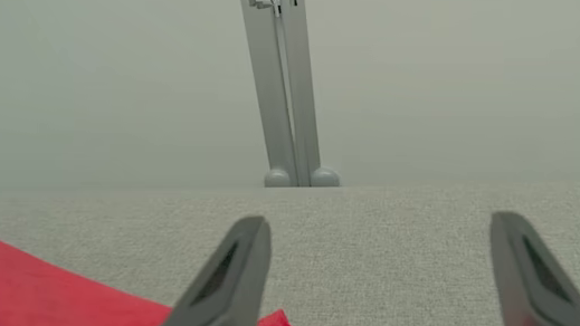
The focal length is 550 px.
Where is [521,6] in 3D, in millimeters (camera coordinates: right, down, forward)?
(276, -187, 637)

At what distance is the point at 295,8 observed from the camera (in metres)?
0.698

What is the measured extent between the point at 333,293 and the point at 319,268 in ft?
0.092

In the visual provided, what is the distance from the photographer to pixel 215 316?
0.281ft

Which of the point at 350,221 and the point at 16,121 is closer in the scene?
the point at 350,221

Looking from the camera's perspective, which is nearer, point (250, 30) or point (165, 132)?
point (250, 30)

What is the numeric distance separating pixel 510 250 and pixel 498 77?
64.3 cm

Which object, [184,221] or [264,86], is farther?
[264,86]

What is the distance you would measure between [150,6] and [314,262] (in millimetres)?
490

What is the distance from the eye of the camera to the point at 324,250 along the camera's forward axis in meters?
0.385

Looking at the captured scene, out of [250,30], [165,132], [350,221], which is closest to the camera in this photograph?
[350,221]

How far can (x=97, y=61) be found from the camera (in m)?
0.787

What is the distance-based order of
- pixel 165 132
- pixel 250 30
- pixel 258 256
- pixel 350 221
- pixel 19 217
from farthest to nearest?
pixel 165 132, pixel 250 30, pixel 19 217, pixel 350 221, pixel 258 256

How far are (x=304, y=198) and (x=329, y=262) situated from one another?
0.108 meters

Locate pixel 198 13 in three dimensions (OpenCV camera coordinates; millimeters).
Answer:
(-112, -187, 726)

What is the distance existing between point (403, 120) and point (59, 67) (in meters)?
0.475

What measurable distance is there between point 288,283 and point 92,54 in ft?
1.796

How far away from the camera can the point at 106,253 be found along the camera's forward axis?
41.3 cm

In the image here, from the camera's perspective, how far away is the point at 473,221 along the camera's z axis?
401 millimetres

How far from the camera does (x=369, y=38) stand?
0.695 m

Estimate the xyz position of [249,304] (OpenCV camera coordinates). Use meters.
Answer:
(-0.007, 0.024, 0.095)

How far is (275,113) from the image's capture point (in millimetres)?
769

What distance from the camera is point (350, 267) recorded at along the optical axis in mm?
363
